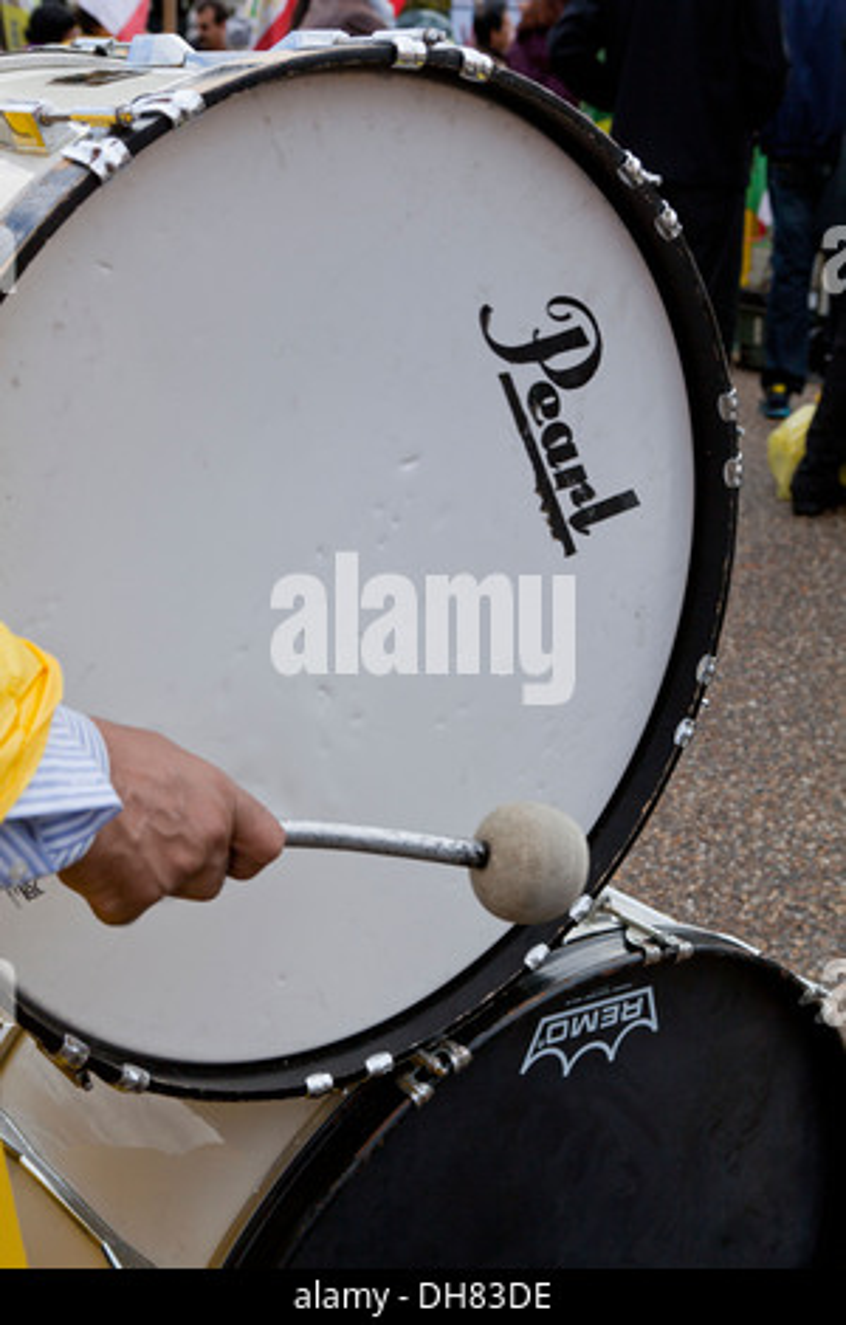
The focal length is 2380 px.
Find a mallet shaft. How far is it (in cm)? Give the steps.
Position in the image: (387, 844)
Endpoints: (283, 827), (486, 855)
Size in the image = sqrt((486 - 283)^2 + (855 - 827)^2) = 205 px
True size: about 10.9 cm
Distance = focal length * true size / size in the image = 2380 * 10.9 / 205 = 126.5 cm
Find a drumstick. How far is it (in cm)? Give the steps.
Position in the image: (494, 858)
Endpoints: (283, 827), (587, 872)
Size in the image = sqrt((587 - 283)^2 + (872 - 827)^2) = 307 px
True size: about 16.5 cm
Distance = focal length * true size / size in the image = 2380 * 16.5 / 307 = 127.9 cm
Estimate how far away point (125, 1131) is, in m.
1.535
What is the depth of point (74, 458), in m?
1.288
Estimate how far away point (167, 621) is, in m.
1.369
